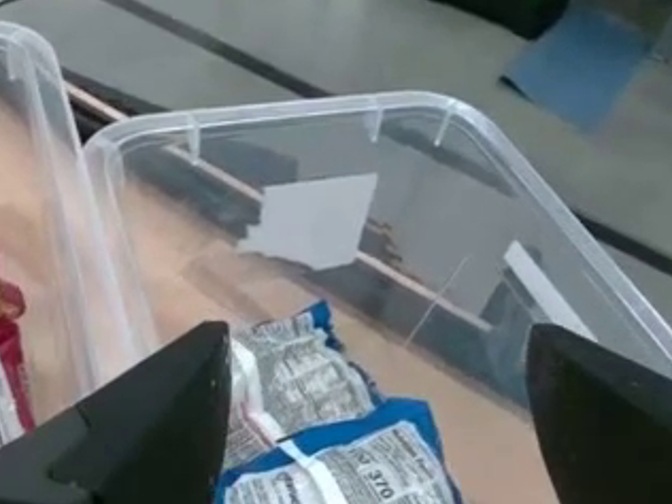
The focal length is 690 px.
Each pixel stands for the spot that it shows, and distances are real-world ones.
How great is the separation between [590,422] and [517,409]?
0.321 metres

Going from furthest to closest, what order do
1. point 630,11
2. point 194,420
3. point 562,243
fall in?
point 630,11 → point 562,243 → point 194,420

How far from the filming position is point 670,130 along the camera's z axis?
218.2 cm

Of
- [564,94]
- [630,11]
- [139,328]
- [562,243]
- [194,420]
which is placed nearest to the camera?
[194,420]

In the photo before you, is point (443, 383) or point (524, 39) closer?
point (443, 383)

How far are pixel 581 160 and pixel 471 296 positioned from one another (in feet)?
5.819

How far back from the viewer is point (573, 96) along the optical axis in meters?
2.242

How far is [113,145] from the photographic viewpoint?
10.29 inches

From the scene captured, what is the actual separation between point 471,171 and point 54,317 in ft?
0.750

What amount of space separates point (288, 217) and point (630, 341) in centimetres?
16.3

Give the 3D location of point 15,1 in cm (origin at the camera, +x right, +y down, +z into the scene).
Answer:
(-101.9, -79.8, 213.5)

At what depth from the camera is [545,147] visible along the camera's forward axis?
2006 mm

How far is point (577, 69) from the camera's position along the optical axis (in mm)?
2379

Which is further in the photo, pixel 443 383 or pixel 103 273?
pixel 443 383

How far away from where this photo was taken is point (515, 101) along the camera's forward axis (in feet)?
7.122

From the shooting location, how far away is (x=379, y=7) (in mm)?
2615

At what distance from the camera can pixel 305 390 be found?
0.333m

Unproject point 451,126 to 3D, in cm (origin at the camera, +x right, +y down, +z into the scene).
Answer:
(5.4, -5.9, 32.3)

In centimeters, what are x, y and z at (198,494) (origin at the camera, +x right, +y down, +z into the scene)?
(-1.8, 3.1, 8.8)

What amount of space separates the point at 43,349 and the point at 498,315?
0.232 meters

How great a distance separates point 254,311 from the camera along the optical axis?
39.9 cm

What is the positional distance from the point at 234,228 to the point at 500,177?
124mm

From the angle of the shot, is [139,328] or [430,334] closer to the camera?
[139,328]
